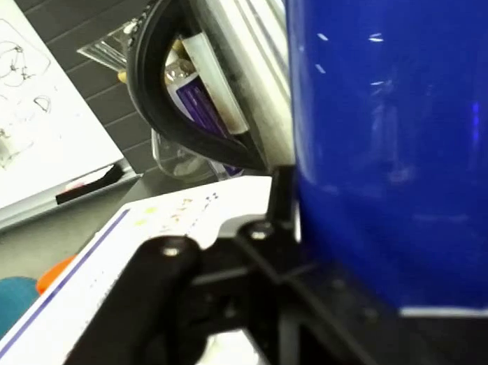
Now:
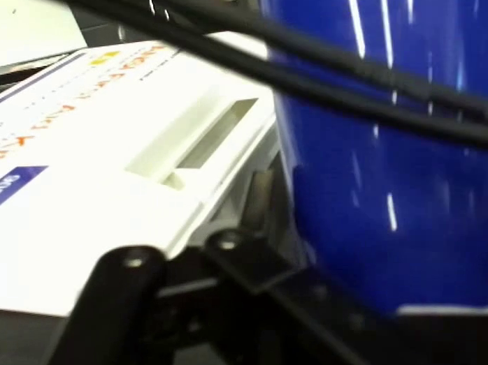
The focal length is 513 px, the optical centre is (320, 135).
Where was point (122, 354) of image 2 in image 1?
on the gripper
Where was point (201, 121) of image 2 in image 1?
hidden
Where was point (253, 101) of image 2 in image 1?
hidden
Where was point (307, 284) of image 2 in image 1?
on the gripper
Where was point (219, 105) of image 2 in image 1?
hidden
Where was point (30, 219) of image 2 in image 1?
out of view
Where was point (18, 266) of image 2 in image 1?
out of view
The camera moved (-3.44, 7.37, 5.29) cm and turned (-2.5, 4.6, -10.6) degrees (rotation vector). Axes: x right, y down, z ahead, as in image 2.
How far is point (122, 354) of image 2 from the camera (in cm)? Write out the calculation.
Match in image 1: it moves with the camera, so can't triangulate
Depth ≈ 8.2 cm
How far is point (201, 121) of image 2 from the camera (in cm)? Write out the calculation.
Match in image 1: hidden, so can't triangulate
Depth ≈ 27.7 cm
